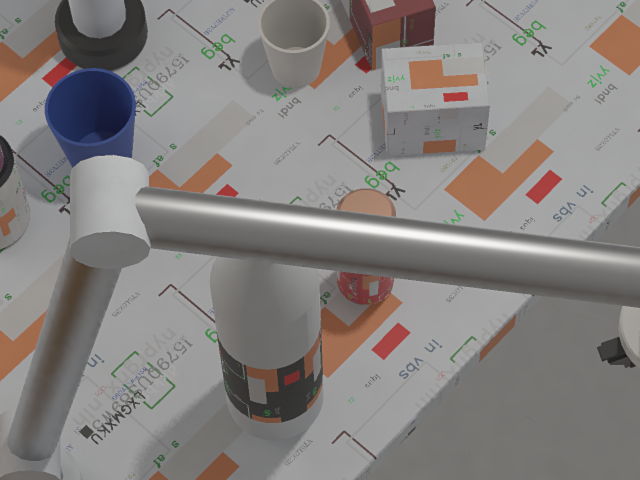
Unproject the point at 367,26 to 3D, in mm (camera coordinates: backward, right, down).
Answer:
(-1930, 46, -205)

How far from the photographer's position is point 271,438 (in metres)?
1.793

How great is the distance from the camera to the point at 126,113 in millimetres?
1899

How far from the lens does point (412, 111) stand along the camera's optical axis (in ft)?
6.108

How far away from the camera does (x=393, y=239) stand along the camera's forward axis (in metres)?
1.324

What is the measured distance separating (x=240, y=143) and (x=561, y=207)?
31.5 centimetres

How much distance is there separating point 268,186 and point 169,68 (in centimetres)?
16.7

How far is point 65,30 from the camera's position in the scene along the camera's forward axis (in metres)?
1.964

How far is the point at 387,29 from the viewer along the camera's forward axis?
192.2 cm

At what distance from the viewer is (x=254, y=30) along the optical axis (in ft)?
6.570

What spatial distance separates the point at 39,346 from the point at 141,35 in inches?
21.61

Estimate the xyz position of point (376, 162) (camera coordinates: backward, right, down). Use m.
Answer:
(-1.929, 0.054, -0.074)

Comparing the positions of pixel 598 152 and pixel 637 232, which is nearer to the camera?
pixel 598 152

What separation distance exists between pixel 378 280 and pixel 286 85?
0.258 meters

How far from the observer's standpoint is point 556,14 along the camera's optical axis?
200.5 centimetres

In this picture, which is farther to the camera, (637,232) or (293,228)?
(637,232)

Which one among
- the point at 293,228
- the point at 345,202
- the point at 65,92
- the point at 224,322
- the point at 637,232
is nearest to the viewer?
the point at 293,228
